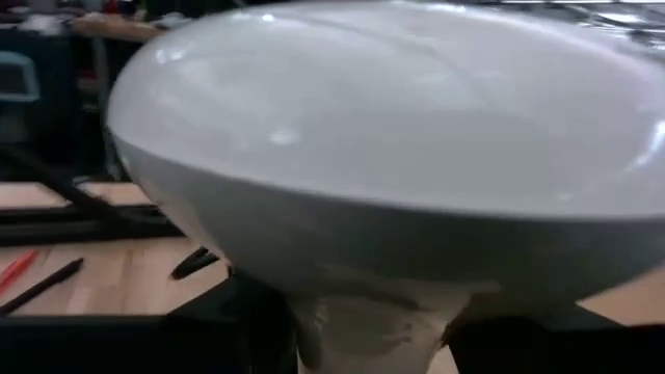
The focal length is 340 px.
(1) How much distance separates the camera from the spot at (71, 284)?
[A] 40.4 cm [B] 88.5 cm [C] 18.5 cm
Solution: A
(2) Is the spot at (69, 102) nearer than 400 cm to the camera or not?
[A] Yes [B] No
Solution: A
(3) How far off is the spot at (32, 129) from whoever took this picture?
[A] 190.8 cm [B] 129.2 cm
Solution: A
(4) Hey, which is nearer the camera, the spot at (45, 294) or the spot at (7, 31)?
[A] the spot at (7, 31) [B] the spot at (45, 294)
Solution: B
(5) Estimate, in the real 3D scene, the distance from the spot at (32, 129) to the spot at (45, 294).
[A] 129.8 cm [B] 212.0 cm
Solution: B
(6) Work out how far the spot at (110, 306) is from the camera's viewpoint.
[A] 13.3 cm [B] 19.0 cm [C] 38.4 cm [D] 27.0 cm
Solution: C
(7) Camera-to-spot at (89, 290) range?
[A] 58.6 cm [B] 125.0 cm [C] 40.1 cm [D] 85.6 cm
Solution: C
